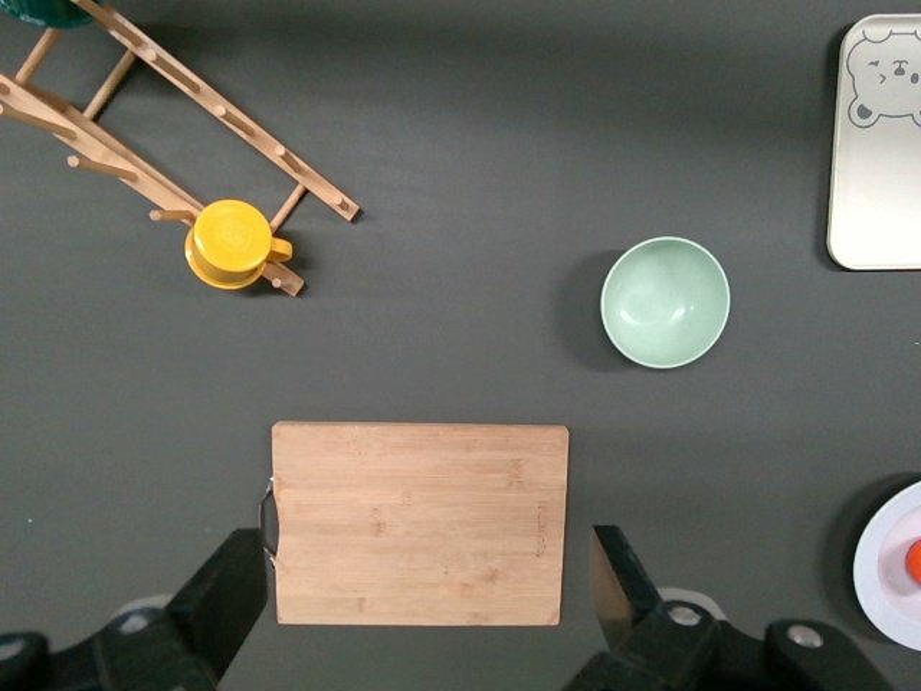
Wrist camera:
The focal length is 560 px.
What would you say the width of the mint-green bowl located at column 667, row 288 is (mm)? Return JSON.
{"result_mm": 132}

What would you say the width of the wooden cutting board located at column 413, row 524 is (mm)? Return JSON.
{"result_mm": 324}

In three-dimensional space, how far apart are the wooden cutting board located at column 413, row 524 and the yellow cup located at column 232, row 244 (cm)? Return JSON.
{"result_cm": 35.7}

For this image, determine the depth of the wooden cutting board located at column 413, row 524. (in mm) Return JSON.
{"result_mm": 636}

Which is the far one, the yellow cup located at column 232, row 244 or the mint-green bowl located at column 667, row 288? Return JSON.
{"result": "mint-green bowl"}

